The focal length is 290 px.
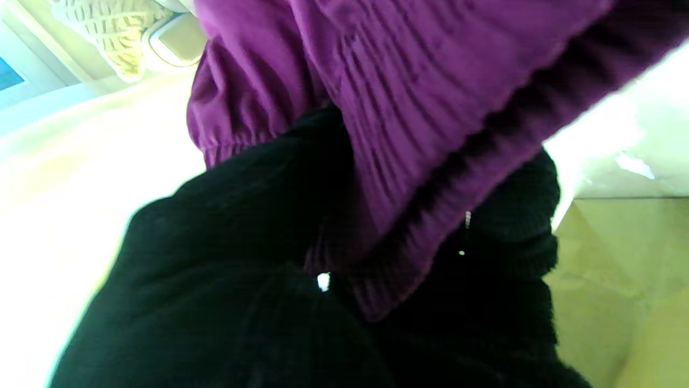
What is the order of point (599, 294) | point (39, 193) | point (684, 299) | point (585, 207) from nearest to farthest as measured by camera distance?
1. point (684, 299)
2. point (599, 294)
3. point (585, 207)
4. point (39, 193)

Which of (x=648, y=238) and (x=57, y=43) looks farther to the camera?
(x=57, y=43)

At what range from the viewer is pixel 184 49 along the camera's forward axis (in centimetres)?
61.1

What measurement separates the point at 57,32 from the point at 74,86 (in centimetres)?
12.5

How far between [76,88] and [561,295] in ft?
2.440

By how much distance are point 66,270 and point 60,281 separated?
1.8cm

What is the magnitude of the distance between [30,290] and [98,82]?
37.2 cm

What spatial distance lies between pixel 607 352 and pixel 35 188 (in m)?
0.708

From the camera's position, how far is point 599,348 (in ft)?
0.458

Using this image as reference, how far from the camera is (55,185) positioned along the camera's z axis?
0.473 meters

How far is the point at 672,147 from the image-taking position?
0.136 m

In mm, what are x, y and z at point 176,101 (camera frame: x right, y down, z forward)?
(-349, -180, 596)

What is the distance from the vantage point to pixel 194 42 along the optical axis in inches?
24.29

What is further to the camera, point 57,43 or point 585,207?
point 57,43

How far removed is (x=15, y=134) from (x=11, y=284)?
23.6cm

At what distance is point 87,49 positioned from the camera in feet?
1.839

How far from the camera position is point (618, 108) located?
14.1cm

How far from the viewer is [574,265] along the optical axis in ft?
0.581

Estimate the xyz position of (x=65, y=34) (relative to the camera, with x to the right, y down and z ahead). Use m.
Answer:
(-0.536, -0.294, 0.546)

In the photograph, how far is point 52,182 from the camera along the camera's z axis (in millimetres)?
473

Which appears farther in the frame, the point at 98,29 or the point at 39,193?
the point at 98,29

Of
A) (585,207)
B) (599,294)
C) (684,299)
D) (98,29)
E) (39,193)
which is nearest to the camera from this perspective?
(684,299)

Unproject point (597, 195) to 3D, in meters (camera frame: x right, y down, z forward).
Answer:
(0.161, 0.004, 0.187)
